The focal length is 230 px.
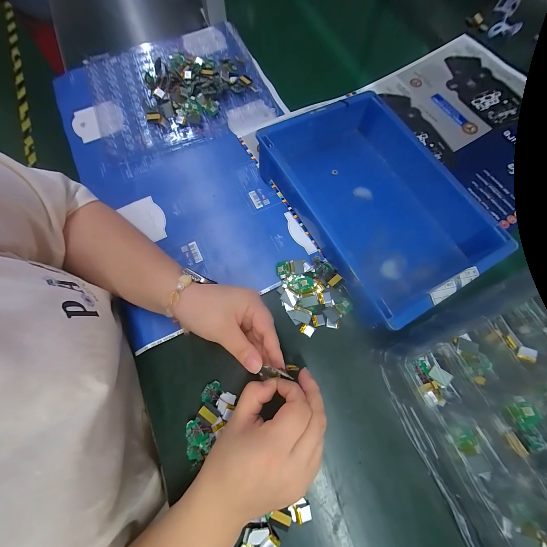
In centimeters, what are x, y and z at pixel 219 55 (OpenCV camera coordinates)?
(-10.4, -41.6, 44.3)

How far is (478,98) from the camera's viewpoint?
45.3 centimetres

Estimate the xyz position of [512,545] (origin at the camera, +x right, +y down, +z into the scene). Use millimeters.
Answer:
(214, 244, 208)

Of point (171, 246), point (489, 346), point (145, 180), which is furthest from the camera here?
point (145, 180)

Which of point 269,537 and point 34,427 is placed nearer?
point 34,427

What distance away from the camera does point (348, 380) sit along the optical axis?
292 millimetres

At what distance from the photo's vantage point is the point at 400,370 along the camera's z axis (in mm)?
246

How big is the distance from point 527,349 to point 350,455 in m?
0.234

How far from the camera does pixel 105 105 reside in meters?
0.407

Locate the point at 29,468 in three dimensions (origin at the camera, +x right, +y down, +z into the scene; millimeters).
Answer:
(-149, 119, 142)

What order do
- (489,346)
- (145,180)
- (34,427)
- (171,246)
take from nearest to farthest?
1. (34,427)
2. (489,346)
3. (171,246)
4. (145,180)

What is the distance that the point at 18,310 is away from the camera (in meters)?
0.159

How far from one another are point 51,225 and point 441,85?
27.36 inches

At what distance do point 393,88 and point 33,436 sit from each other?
2.280 ft

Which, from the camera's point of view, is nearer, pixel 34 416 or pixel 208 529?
pixel 34 416

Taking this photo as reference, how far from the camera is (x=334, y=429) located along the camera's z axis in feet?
0.914

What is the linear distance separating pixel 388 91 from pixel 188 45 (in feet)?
1.326

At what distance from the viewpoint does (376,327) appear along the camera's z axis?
0.995 feet

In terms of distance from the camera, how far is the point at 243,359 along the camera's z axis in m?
0.226

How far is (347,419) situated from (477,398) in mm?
137

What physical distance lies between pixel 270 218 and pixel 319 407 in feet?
0.827

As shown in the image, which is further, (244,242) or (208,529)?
(244,242)

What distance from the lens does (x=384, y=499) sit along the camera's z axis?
0.255 m
